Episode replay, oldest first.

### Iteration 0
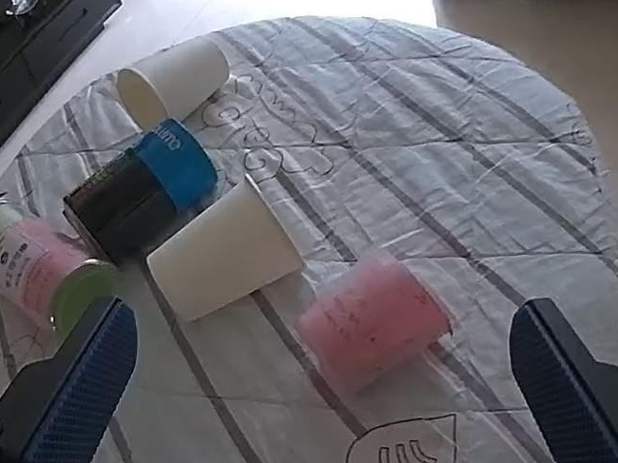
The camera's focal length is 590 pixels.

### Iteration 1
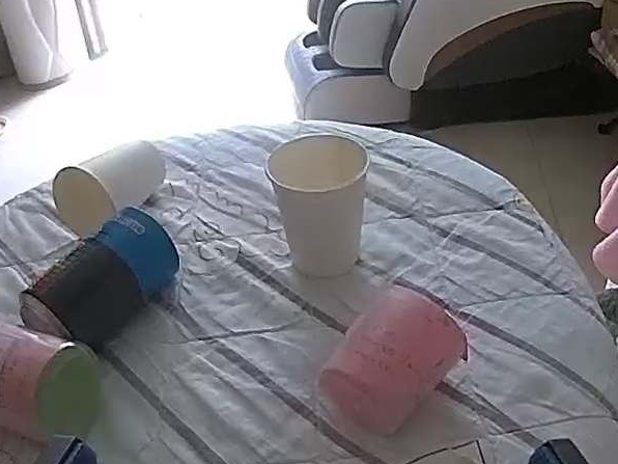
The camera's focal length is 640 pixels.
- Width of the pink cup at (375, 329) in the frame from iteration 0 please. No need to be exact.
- I'd say 7 centimetres.
